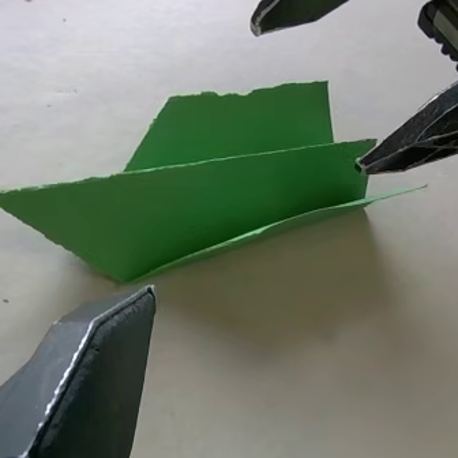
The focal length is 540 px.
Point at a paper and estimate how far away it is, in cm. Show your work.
Pixel: (277, 175)
Opposite edges: (162, 109), (209, 256)
Size in pixels = sqrt((209 - 162)^2 + (256 - 109)^2) = 154 px
Actual size: about 5.8 cm
Depth = focal length * actual size / size in pixels = 540 * 5.8 / 154 = 20.3 cm
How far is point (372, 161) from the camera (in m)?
0.178
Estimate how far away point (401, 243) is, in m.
0.228
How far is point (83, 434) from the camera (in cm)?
6.8
